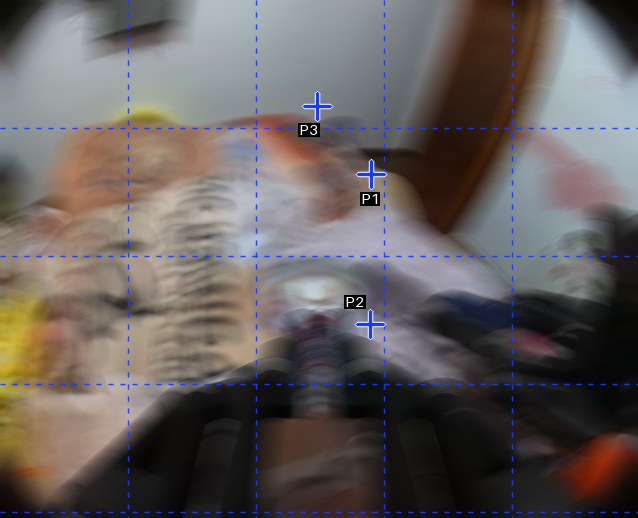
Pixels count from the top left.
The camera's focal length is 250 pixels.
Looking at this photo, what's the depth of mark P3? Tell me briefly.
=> About 135.9 centimetres from the camera.
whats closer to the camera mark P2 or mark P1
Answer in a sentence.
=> Mark P2 is nearer.
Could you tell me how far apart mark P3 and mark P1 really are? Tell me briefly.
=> roughly 110.8 centimetres
